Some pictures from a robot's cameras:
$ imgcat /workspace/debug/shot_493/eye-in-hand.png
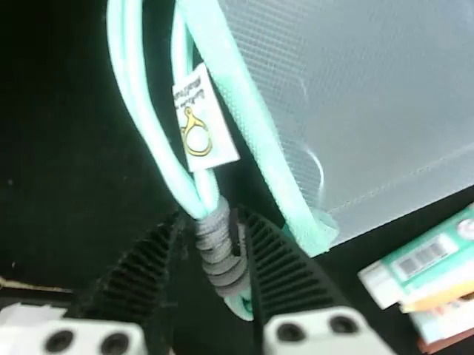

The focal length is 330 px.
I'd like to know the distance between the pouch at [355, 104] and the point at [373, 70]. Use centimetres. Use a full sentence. A string stretched from the pouch at [355, 104] to the point at [373, 70] would measure 1.6 centimetres.
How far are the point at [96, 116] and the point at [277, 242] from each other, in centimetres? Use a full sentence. From the point at [96, 116] to the point at [277, 242] it is 9.7 centimetres.
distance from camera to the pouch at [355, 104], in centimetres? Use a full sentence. Looking through the camera, the pouch at [355, 104] is about 14.9 centimetres away.
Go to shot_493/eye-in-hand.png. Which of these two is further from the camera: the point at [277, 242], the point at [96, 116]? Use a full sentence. Of the point at [277, 242] and the point at [96, 116], the one sitting further away is the point at [96, 116].
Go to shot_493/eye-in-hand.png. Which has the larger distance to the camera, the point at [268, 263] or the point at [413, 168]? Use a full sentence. From the camera's viewpoint, the farther of the point at [268, 263] and the point at [413, 168] is the point at [413, 168].
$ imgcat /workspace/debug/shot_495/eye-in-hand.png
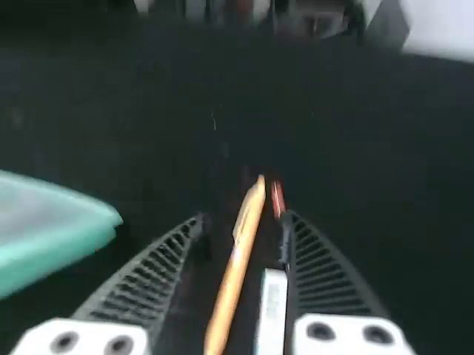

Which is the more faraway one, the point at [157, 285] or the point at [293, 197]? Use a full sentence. Of the point at [157, 285] and the point at [293, 197], the more remote from the camera is the point at [293, 197].
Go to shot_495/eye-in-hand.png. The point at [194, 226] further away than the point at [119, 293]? Yes.
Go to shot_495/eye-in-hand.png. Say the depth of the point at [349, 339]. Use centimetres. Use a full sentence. The point at [349, 339] appears at a camera distance of 7.5 centimetres.
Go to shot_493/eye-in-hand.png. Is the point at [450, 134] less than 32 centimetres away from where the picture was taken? Yes.
